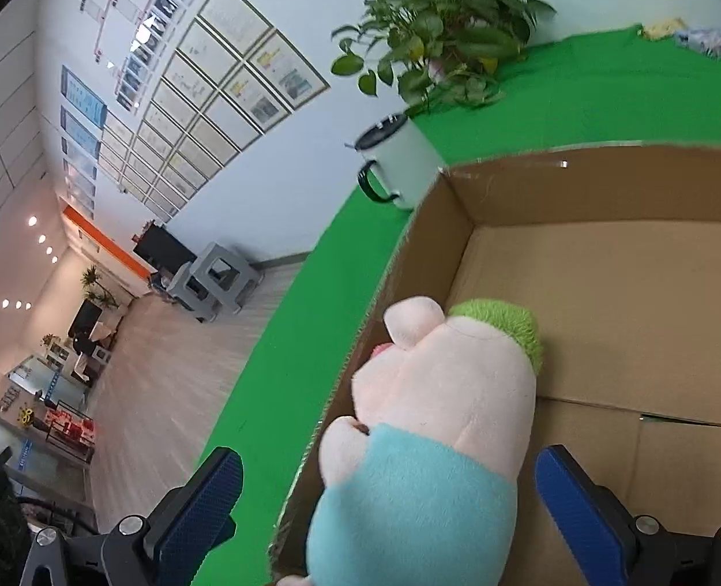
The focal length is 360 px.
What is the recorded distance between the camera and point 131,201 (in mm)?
3169

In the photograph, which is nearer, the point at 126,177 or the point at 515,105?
the point at 515,105

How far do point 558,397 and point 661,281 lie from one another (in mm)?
117

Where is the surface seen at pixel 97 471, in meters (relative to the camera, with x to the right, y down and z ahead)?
(-3.913, 2.346, 3.597)

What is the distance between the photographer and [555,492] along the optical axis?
0.08 meters

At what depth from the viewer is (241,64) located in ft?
3.98

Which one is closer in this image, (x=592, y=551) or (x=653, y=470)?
(x=592, y=551)

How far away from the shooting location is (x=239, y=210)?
2.32 metres

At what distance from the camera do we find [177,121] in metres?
1.72

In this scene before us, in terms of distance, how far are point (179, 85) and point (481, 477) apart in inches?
79.83

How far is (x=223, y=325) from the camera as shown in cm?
292.0

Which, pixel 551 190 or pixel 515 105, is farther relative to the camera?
pixel 515 105

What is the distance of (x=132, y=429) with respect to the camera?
3209mm

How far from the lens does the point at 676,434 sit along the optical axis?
125mm

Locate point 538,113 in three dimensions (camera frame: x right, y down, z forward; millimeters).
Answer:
(257, -282, 439)

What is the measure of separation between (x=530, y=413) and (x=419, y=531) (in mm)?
74

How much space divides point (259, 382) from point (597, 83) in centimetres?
68.3

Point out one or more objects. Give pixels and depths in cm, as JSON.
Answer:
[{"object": "cardboard box", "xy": [676, 303], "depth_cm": 16.7}, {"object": "pale wall", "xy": [284, 188], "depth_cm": 186.4}, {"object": "plush pig", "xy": [428, 465], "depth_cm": 12.4}]
